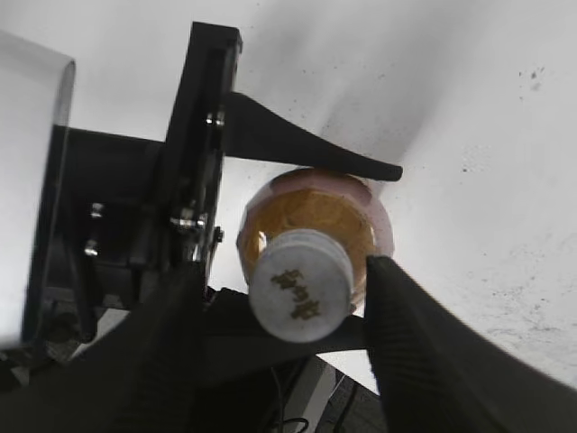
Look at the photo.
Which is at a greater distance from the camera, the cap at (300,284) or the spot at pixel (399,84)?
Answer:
That would be the spot at pixel (399,84).
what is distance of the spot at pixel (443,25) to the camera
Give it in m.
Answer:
0.303 meters from the camera.
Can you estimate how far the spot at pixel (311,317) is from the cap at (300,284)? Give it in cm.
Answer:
They're about 0.9 centimeters apart.
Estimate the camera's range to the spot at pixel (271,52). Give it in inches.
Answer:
Its depth is about 12.7 inches.
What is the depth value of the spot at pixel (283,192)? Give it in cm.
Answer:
17.1 centimeters from the camera.
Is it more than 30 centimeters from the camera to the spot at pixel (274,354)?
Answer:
no
